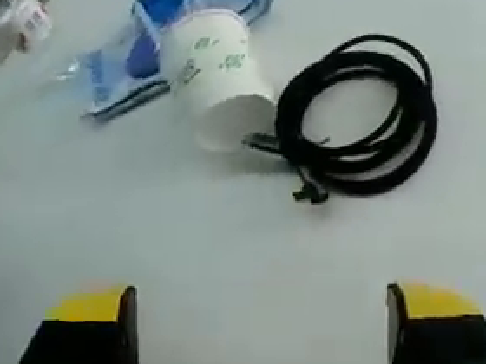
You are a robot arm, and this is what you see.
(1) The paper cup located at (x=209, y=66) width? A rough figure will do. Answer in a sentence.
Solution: The real-world width of the paper cup located at (x=209, y=66) is close to 5 centimetres.
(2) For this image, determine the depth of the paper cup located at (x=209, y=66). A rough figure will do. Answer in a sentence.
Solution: From where the picture was taken, the paper cup located at (x=209, y=66) is about 22 centimetres away.
